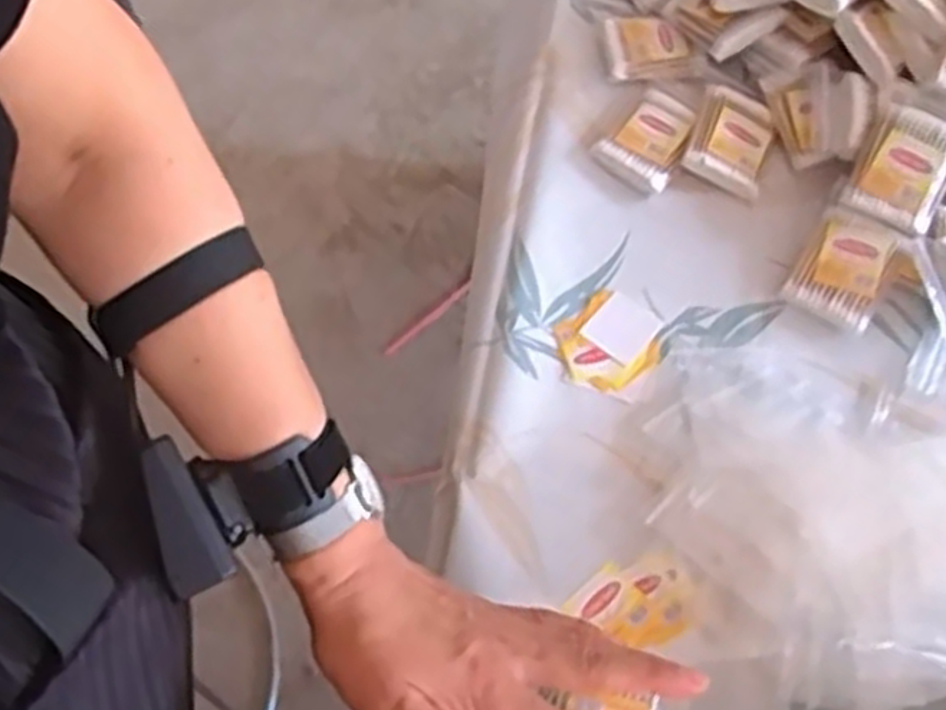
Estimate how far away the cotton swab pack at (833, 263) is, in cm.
66.7
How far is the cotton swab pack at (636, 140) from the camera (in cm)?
71.8
